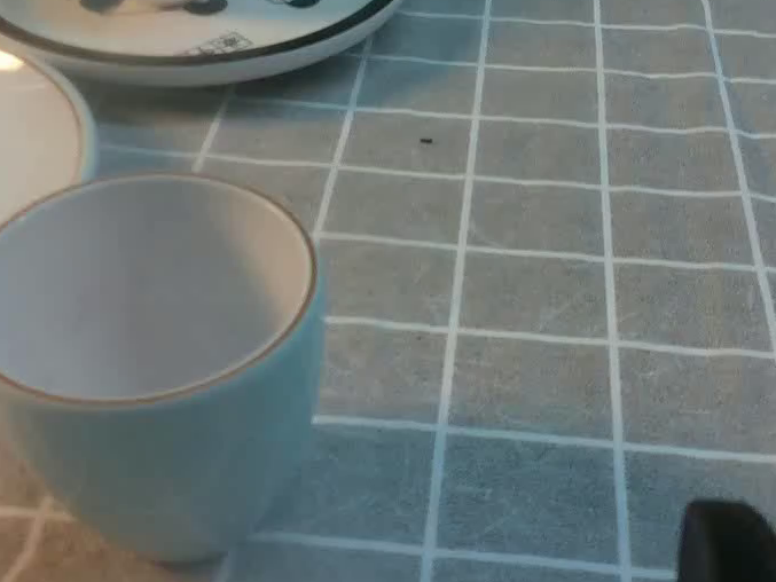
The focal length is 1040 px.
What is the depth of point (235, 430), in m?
0.21
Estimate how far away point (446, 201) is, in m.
0.36
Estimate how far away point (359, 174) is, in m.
0.37
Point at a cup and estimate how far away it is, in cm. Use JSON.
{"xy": [172, 426], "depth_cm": 20.2}
